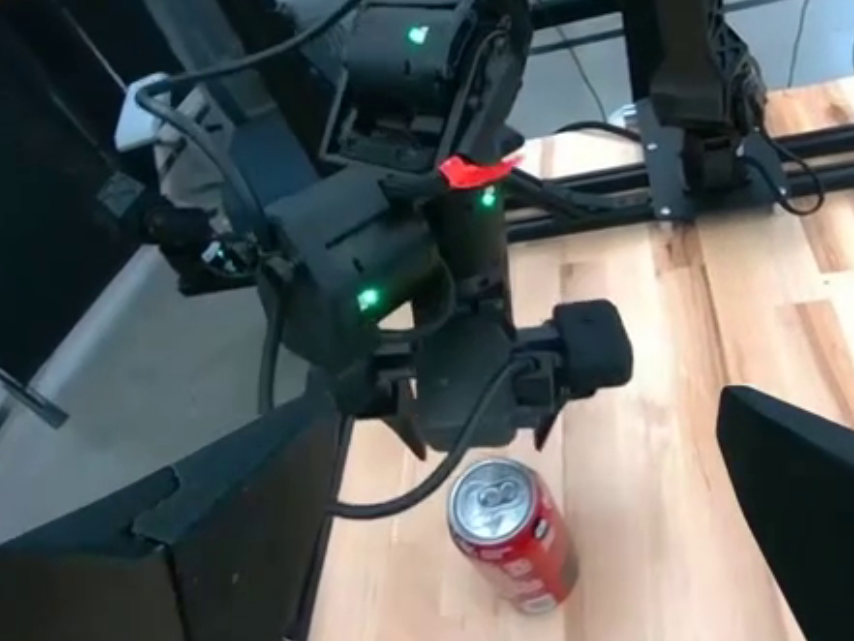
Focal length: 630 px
Question: How much further along its pointing direction must the tool tip go to reach the level of the canned beverage? Measure in inches. Format: JSON
Answer: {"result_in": 7.7}

Question: Should the gripper go up or down in the onboard camera view so it's aimed squarely at the canned beverage? Format: JSON
Answer: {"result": "down"}

